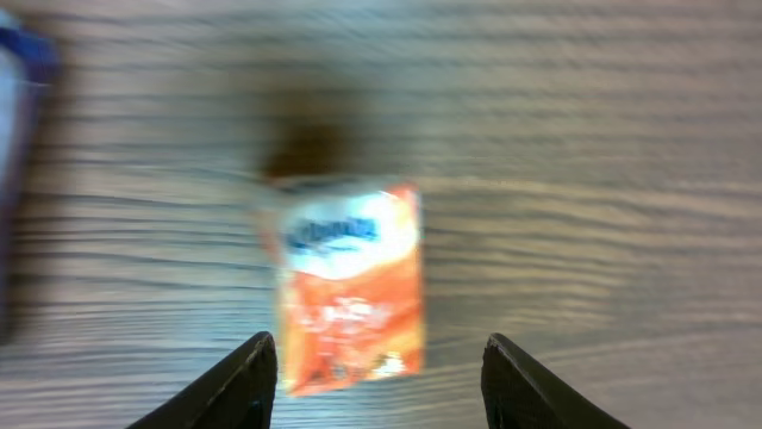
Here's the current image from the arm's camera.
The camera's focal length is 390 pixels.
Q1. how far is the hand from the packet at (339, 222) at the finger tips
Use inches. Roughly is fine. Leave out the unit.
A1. 2

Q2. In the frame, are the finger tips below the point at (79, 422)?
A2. no

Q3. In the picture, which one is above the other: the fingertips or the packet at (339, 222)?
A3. the packet at (339, 222)

